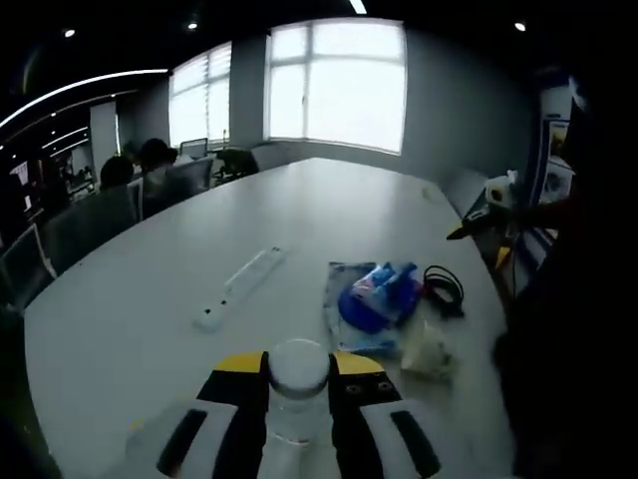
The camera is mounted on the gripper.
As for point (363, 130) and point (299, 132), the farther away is point (299, 132).
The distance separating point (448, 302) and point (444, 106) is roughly 2.08 meters.
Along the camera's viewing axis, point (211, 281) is 0.39 meters out.
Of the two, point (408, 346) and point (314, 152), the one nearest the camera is point (408, 346).
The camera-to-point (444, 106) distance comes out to 1.37 meters.
